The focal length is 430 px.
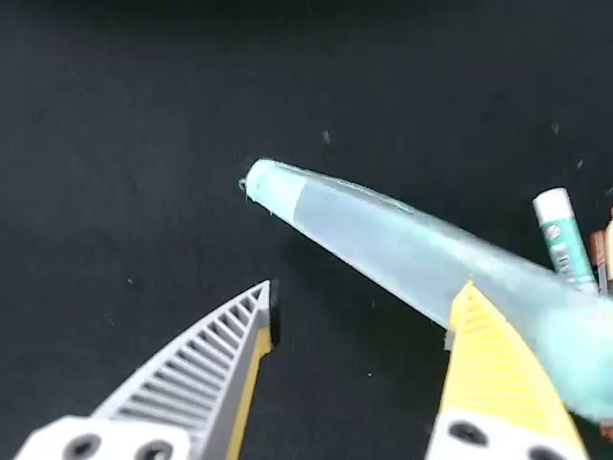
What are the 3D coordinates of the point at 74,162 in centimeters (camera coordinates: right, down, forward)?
(-17.3, -4.8, 34.1)

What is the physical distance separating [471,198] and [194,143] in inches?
8.92

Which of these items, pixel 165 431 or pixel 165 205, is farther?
pixel 165 205

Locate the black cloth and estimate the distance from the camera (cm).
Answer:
[145,125], 35.6 cm

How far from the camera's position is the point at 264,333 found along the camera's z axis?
117mm

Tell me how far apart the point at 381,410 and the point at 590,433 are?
5.53 inches

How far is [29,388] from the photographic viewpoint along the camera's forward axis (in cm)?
28.1

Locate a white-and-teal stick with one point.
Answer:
(560, 240)

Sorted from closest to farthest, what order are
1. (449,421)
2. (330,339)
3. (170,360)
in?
1. (449,421)
2. (170,360)
3. (330,339)

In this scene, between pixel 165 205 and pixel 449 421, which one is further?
pixel 165 205

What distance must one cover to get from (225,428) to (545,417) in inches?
2.33

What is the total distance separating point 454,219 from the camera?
13.45 inches

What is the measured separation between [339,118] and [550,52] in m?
0.21

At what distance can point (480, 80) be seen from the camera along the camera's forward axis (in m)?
0.39

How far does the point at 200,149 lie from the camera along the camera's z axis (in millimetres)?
351

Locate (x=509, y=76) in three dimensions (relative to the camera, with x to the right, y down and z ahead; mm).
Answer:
(192, -134, 394)

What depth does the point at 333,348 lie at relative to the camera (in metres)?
0.30

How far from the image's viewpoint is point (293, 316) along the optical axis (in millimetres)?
307

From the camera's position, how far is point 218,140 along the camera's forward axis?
1.165 ft
